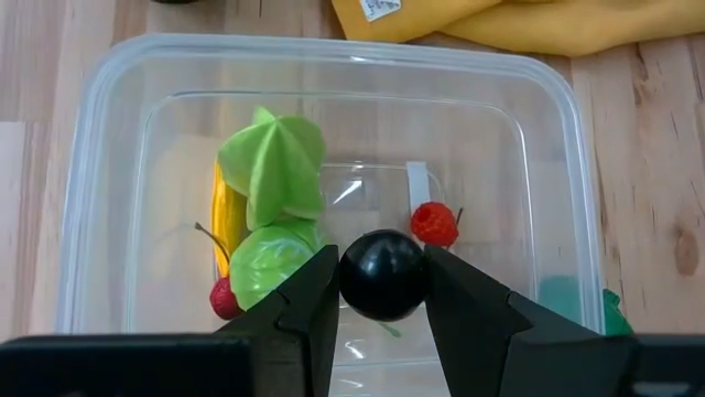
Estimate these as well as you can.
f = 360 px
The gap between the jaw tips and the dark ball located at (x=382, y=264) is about 1.6 cm.
